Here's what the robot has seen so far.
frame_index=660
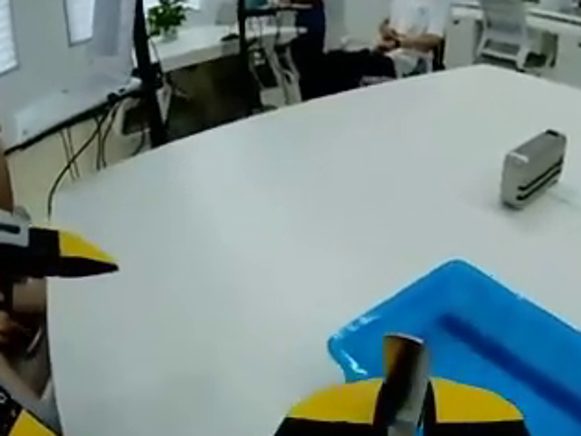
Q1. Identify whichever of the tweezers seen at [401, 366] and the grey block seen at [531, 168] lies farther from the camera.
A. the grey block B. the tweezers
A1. A

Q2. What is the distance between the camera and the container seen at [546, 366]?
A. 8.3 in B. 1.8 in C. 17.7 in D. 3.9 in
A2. A

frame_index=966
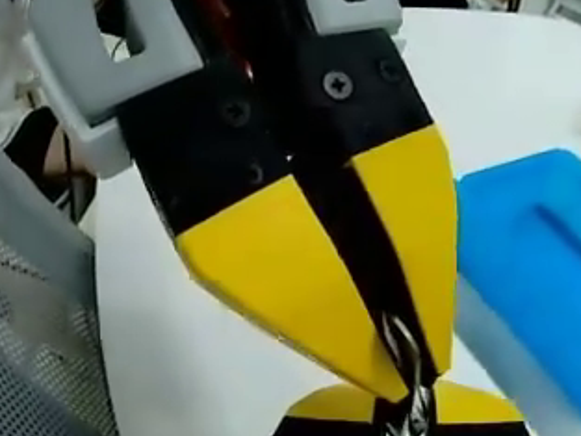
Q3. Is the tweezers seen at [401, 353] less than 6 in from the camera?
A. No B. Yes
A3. B

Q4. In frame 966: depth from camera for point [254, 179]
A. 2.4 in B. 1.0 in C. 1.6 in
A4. A

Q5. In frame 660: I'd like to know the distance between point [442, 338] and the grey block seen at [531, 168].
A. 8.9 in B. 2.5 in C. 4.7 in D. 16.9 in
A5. A

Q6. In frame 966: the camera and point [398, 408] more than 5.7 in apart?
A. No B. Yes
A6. A

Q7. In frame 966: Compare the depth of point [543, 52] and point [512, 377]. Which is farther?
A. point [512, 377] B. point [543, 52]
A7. B

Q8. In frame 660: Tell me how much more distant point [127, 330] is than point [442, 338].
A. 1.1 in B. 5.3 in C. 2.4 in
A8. C

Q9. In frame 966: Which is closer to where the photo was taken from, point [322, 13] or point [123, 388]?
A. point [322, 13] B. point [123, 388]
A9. A

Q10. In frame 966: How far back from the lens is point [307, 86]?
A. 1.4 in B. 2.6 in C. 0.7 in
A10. B

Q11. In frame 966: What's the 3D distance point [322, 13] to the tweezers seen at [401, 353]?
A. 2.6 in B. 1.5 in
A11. A

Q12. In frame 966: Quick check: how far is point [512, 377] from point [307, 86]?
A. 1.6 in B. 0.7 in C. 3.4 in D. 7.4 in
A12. D

